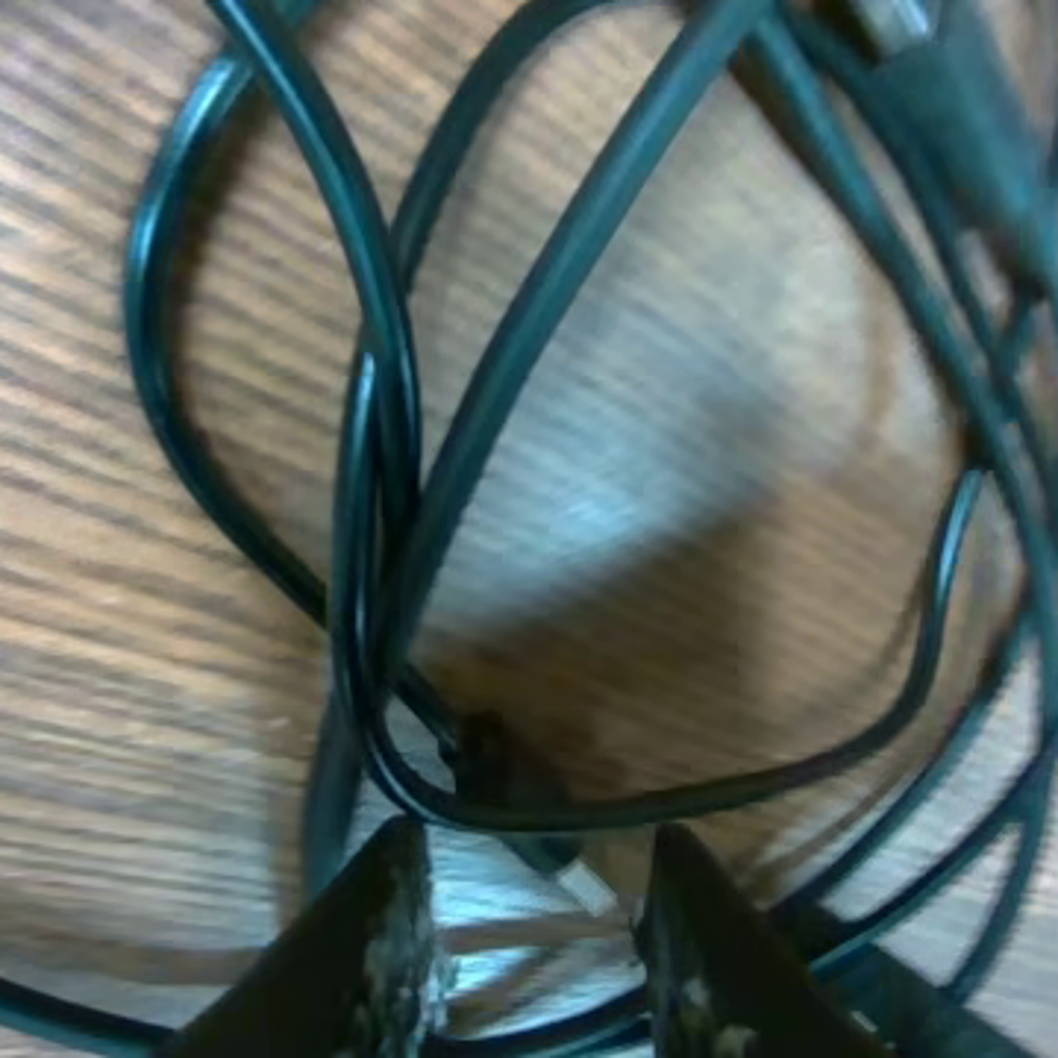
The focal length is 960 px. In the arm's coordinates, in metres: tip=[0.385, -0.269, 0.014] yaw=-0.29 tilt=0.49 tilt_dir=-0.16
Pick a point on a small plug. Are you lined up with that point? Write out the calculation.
Small plug: at (506, 777)
Going straight down, the gripper lands at: (460, 757)
Error right in the picture ≈ 0.006 m
Error up in the picture ≈ -0.006 m
Picture right, in the arm's axes = (cos(yaw), sin(yaw)) = (cos(-0.29), sin(-0.29)) = (0.958, -0.286)
Picture up, in the arm's axes = (-sin(yaw), cos(yaw)) = (0.286, 0.958)
Move = error right * picture right + error up * picture up = 0.006 * (0.958, -0.286) + (-0.006) * (0.286, 0.958) = (0.004, -0.007) m
Goal = tip + move = (0.385, -0.269) + (0.004, -0.007) = (0.389, -0.276) m
Length of the move = sqrt(0.004^2 + (-0.007)^2) = 0.008 m
Lined up (within 0.02 m)? 0.008 < 0.02, so yes
